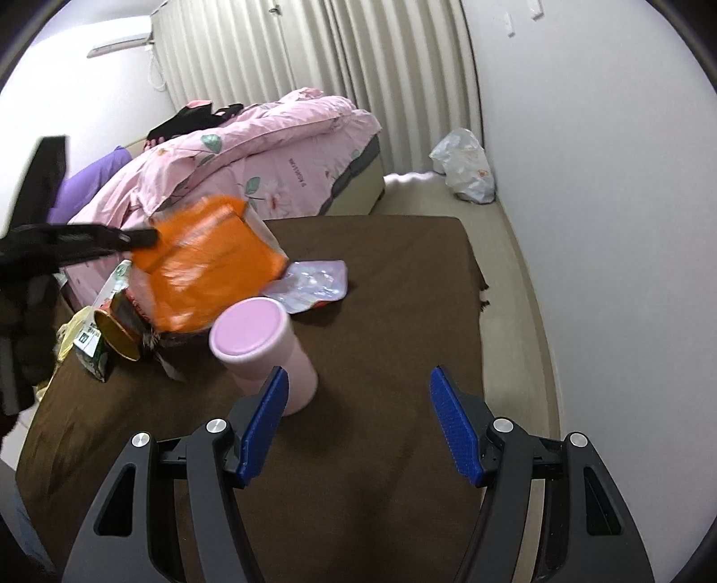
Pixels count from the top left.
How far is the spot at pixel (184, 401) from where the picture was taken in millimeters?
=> 181
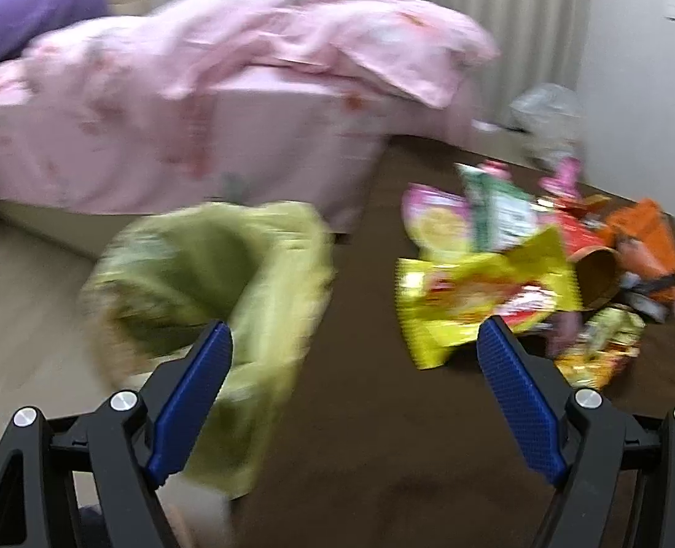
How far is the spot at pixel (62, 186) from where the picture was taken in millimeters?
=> 819
